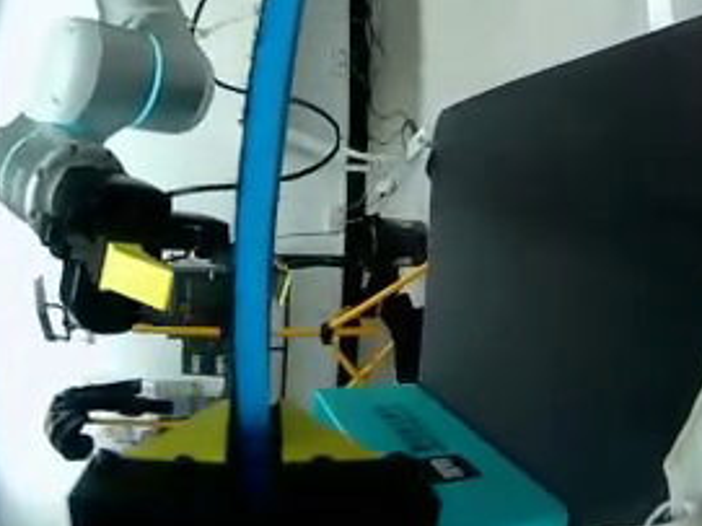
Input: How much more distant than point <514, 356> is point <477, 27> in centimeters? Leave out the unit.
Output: 145.9
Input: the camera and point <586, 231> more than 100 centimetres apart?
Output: no
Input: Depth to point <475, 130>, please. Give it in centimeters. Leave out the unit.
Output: 66.6
